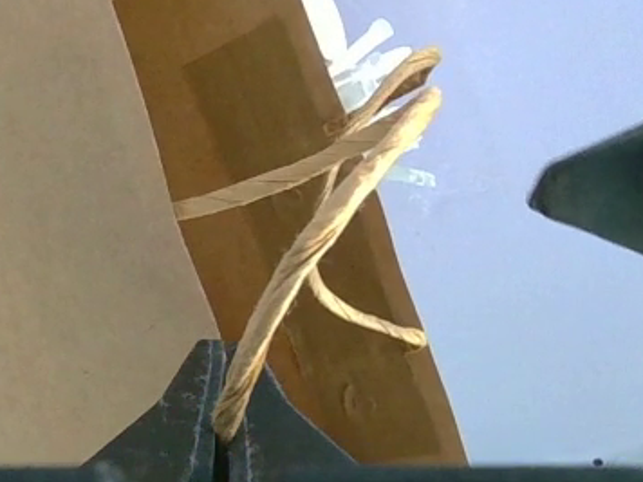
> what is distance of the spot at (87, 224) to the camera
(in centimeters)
16.4
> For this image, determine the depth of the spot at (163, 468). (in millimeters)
81
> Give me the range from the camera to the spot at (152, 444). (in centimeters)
8.9
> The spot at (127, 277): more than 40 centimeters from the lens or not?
no
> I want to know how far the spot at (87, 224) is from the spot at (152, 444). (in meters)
0.086
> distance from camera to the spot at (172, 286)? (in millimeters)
159
